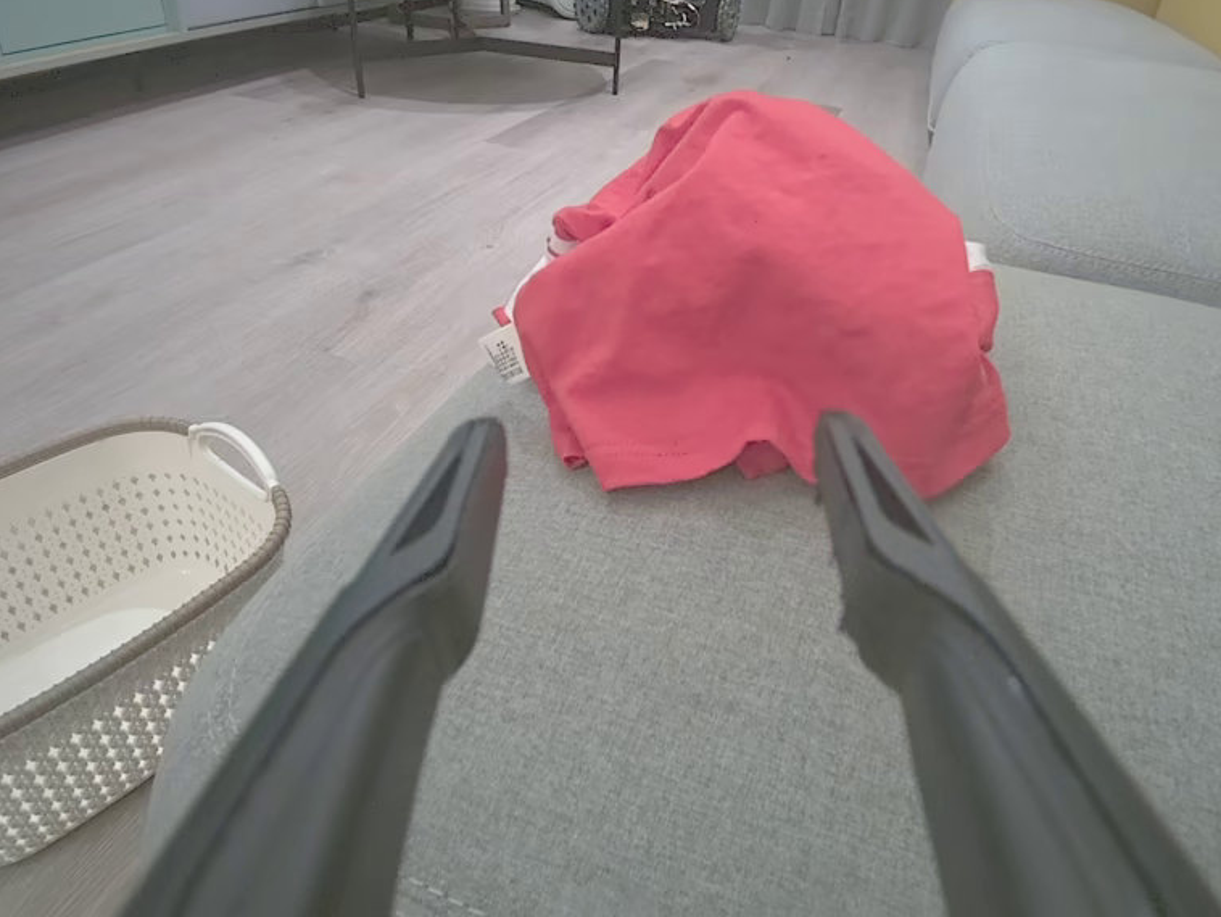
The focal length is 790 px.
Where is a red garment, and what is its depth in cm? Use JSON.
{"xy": [764, 298], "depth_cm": 28.8}
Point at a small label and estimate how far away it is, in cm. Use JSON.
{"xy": [514, 350], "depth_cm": 36.3}
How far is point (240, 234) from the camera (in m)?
1.321
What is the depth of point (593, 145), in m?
1.867
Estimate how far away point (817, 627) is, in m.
0.250
